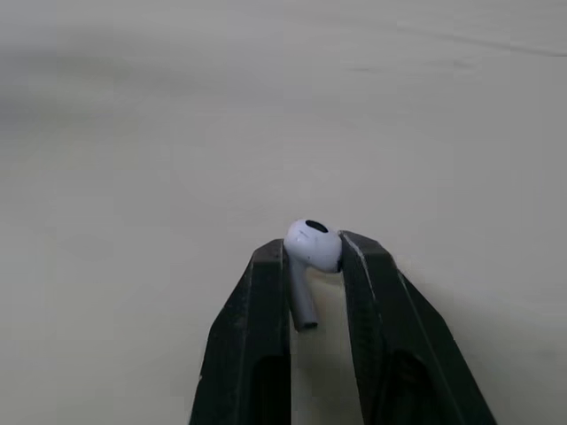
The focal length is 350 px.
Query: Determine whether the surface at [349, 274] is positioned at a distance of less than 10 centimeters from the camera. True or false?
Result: True
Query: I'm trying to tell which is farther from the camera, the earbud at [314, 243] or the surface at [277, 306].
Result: The earbud at [314, 243], I'd say.
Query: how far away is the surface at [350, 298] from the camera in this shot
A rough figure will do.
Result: Maybe 8 centimeters.
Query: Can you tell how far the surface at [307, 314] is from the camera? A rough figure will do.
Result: 9 centimeters or so.
